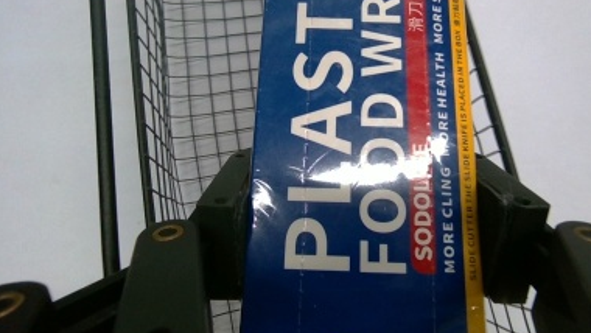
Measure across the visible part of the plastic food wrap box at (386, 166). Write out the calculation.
Physical size: about 5.3 cm
Opposite edges: (252, 166), (473, 166)
Apparent size = 473 - 252 = 221 px
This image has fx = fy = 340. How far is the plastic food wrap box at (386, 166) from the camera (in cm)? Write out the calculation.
Depth = focal length * physical size / apparent size = 340 * 5.3 / 221 = 8.2 cm
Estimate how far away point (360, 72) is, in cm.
8.5
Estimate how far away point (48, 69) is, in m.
0.214
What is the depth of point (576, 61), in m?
0.253
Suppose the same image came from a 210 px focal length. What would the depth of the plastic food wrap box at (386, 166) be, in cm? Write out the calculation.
Depth = focal length * physical size / apparent size = 210 * 5.3 / 221 = 5.0 cm
